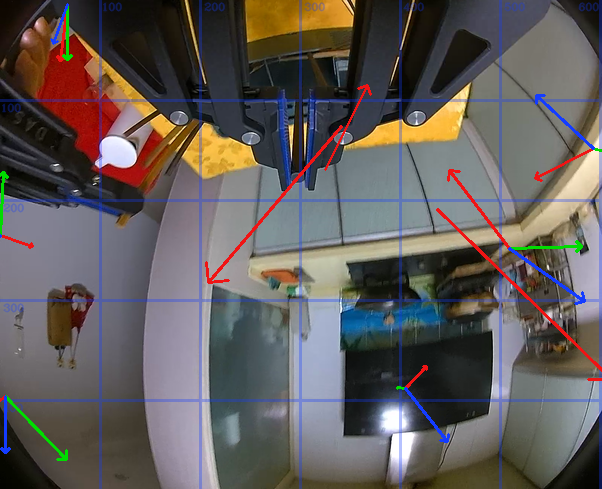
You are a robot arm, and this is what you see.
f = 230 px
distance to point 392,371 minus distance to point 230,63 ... 93.4cm
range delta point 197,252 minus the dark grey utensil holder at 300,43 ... 51.9cm
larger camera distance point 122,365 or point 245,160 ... point 122,365
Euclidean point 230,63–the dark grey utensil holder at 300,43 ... 25.8cm
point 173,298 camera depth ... 69.2cm
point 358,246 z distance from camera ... 85.1cm
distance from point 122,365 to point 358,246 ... 202.9cm
